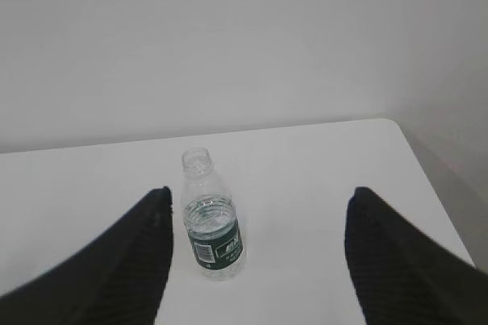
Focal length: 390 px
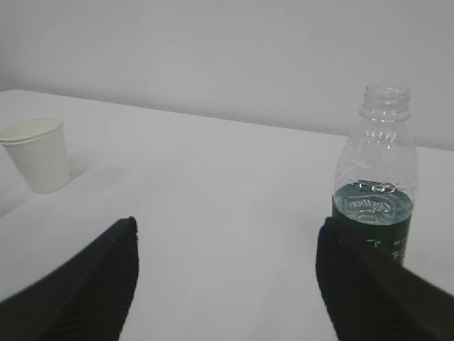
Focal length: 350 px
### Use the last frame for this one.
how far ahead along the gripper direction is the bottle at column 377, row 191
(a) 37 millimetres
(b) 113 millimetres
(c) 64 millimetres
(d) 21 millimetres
(b) 113 millimetres

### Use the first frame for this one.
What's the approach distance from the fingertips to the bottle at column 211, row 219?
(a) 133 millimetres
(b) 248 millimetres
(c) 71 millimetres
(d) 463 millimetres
(b) 248 millimetres

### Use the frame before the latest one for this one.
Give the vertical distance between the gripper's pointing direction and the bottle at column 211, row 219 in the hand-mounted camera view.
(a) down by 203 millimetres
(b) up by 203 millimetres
(a) down by 203 millimetres

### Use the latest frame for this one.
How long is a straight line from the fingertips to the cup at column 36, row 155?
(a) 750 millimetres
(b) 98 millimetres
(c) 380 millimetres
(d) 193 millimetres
(c) 380 millimetres

